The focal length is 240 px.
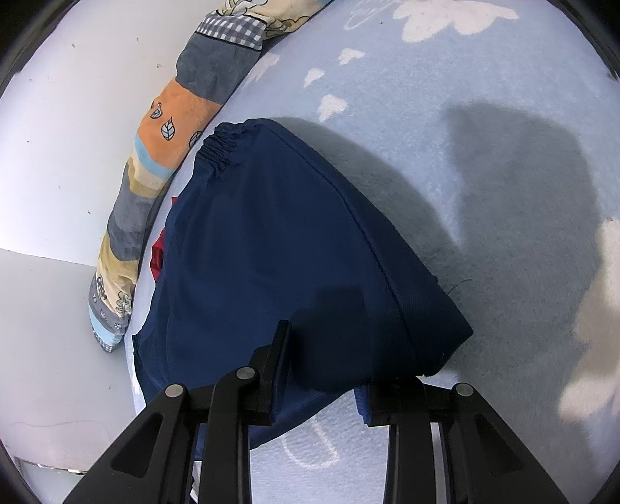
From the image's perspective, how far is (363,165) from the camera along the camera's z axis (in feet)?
0.502

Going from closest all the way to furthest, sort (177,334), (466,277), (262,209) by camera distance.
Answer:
(466,277), (262,209), (177,334)

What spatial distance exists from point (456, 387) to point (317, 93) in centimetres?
25.2

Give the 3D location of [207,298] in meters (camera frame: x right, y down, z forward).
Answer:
(-0.086, 0.038, 0.187)

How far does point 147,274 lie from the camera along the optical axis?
0.532m

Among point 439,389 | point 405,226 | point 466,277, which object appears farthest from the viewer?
point 405,226

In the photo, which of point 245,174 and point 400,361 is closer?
point 400,361

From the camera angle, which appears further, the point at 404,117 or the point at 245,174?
the point at 245,174

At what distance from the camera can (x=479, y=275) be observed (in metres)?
0.095

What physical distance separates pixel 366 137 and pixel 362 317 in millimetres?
124

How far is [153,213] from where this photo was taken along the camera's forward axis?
20.85 inches

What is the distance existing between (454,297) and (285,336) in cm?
8.3

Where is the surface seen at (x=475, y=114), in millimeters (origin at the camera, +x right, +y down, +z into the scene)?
(100, -87, 104)

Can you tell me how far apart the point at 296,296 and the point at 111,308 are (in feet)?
2.886

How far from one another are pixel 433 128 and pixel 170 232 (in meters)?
0.321

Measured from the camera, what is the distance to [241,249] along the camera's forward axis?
0.169m

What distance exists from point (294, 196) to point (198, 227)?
0.136 m

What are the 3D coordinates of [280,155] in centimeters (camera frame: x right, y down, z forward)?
(-2.1, -6.7, 15.9)

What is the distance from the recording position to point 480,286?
9.4 centimetres

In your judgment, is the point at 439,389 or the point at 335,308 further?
the point at 335,308

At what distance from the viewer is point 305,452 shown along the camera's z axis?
136mm

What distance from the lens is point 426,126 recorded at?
126 millimetres

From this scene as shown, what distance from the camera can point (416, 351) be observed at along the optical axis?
0.248ft
